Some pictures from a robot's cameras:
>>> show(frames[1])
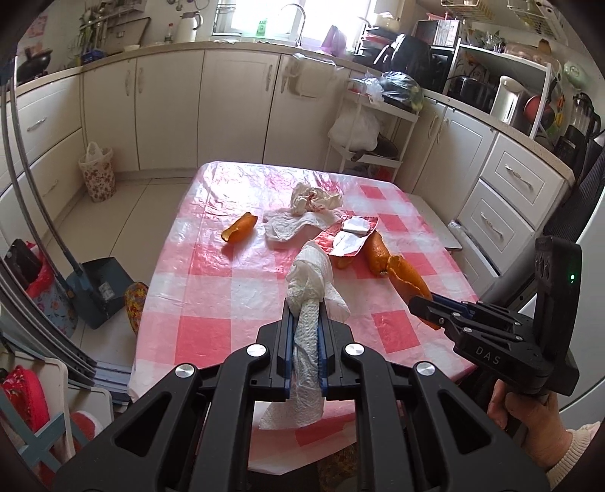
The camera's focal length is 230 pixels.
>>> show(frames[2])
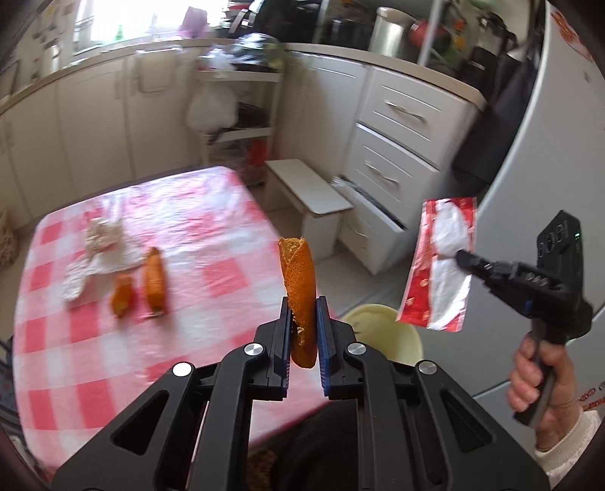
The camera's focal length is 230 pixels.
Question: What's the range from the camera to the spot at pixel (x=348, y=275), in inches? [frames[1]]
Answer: roughly 12.3 in

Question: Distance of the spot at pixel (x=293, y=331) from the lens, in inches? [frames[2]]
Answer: roughly 4.0 in

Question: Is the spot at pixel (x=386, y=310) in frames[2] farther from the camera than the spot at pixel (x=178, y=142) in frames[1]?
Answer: no

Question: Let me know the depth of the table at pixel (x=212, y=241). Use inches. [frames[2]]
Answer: roughly 13.2 in

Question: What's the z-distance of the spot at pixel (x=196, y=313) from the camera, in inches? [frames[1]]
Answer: roughly 8.6 in

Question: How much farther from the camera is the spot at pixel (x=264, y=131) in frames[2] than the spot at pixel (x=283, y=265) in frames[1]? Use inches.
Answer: 27.6 in

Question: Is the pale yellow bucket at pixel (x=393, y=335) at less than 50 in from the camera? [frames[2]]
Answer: yes

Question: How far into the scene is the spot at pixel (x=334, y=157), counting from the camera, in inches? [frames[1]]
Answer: roughly 45.8 in

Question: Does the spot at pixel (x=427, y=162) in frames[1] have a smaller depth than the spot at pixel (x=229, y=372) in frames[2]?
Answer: no

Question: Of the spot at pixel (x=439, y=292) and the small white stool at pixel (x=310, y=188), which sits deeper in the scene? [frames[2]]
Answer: the small white stool at pixel (x=310, y=188)

